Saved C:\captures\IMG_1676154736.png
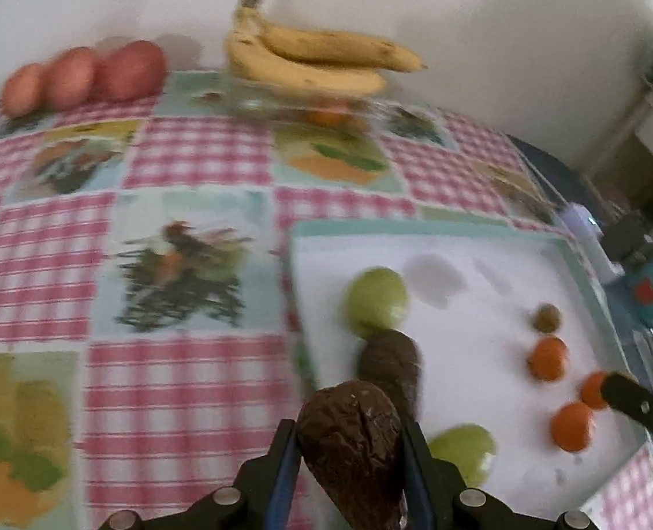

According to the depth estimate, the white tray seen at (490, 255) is 30.3 cm from the camera.
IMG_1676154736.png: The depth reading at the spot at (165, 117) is 32.1 cm.
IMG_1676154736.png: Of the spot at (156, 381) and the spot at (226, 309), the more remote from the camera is the spot at (226, 309).
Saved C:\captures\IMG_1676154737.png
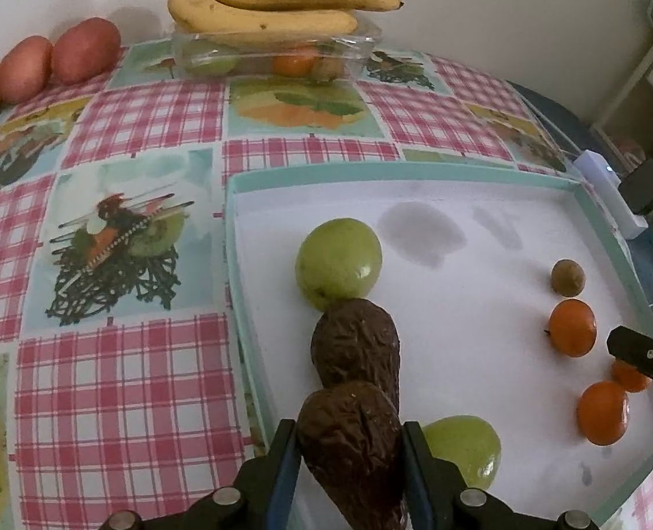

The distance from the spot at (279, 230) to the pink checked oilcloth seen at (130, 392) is 11.3 cm.
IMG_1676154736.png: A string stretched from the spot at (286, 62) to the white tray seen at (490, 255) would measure 26.1 cm.
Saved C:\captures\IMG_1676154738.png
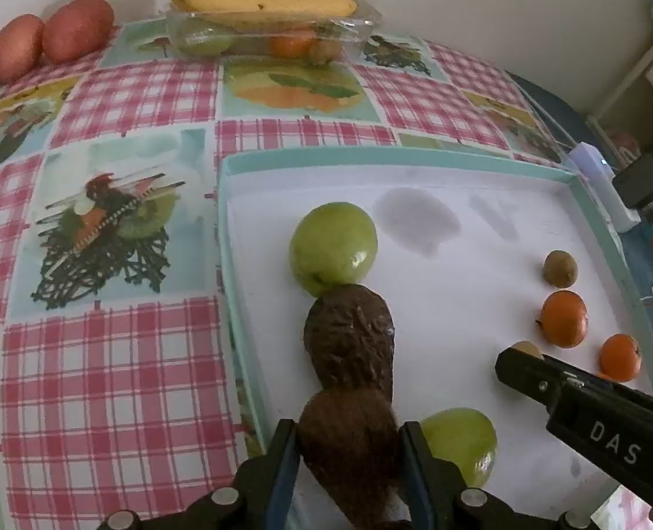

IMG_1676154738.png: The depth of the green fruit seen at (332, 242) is 14.9 cm.
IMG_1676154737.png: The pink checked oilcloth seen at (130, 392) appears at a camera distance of 13.7 cm.
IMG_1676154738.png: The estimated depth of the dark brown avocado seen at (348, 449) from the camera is 9.5 cm.
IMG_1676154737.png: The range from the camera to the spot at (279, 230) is 19.4 cm.
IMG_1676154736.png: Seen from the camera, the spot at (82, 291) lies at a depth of 19.3 cm.
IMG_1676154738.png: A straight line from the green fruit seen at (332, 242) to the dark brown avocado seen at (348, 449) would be 8.4 cm long.
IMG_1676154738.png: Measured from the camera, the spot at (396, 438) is 10.1 cm away.
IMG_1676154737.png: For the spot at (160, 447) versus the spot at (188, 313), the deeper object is the spot at (188, 313).
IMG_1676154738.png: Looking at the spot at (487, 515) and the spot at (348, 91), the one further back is the spot at (348, 91).
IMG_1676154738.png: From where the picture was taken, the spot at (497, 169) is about 23.7 cm away.
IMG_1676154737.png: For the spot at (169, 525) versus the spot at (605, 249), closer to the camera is the spot at (169, 525).
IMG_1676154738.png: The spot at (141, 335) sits 14.5 cm from the camera.
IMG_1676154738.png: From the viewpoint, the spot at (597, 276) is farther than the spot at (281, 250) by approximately 6.5 cm.
